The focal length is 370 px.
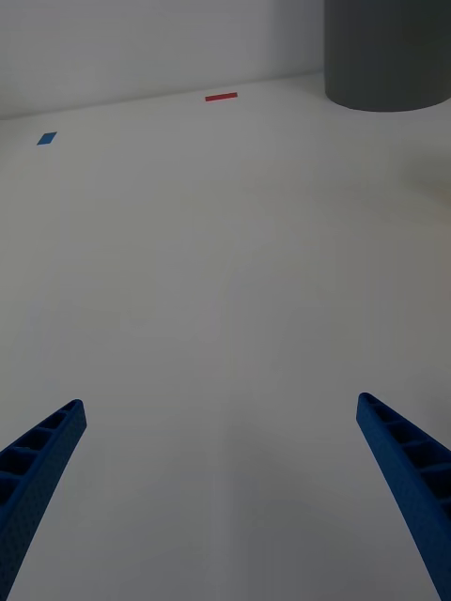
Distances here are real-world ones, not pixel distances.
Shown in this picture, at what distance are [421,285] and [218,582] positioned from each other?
0.202 m

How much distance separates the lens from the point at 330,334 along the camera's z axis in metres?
0.222

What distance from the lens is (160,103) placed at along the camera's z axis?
531 mm

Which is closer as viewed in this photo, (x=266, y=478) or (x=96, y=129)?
(x=266, y=478)

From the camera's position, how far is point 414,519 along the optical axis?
0.309 ft

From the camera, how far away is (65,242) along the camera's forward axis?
0.323 meters

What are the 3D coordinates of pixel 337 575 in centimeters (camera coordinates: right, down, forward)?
(4.5, 10.7, 14.4)

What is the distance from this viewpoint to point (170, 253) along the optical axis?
0.294 metres

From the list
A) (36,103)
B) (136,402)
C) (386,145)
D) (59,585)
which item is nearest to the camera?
(59,585)

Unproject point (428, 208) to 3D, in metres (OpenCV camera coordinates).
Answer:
(0.163, -0.075, 0.292)

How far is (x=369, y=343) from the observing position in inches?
8.44

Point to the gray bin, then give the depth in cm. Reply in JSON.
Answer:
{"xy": [387, 56], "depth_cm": 38.3}

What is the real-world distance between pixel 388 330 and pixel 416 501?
140mm

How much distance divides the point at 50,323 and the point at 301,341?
0.563ft

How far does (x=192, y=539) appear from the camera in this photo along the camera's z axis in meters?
0.158

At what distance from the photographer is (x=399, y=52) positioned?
376 millimetres

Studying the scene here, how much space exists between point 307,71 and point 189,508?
0.587 metres

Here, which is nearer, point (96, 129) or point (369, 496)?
point (369, 496)
